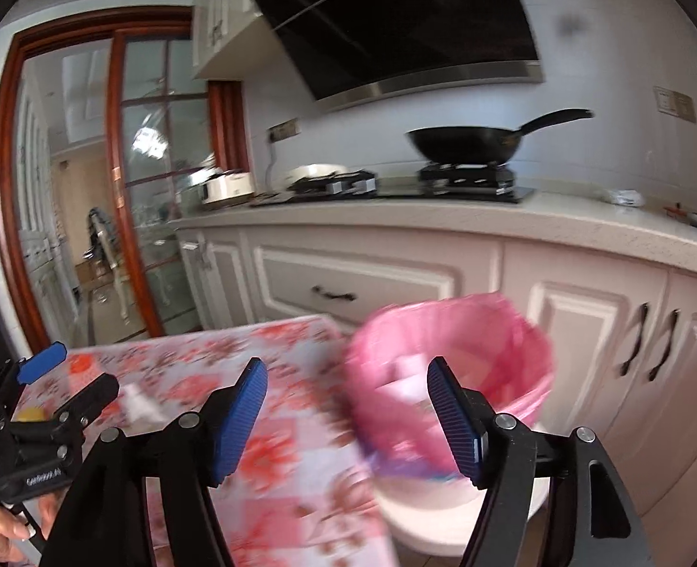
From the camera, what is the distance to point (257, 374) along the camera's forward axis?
4.21 inches

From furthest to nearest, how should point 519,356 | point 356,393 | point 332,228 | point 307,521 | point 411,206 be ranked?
point 332,228
point 411,206
point 519,356
point 356,393
point 307,521

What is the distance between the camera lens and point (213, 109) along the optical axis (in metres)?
1.459

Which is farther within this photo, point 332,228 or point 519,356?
point 332,228

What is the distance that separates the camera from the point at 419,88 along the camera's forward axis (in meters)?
0.831

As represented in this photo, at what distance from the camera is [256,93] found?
1.427 m

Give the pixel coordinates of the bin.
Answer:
[448, 356]

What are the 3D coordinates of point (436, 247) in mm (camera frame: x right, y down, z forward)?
(149, -61, 479)

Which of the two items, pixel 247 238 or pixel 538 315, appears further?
pixel 247 238

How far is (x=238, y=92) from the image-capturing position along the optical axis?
1486 mm

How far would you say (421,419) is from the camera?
21.1 centimetres

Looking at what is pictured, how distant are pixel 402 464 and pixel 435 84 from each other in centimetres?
102.1

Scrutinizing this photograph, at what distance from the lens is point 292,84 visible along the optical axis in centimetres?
124.0

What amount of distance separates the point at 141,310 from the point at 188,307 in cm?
33.8

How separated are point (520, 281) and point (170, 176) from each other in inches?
70.15

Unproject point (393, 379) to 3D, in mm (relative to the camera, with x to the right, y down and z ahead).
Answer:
(59, 124, 363)

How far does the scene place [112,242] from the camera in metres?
2.104

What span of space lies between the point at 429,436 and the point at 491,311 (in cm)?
22.0
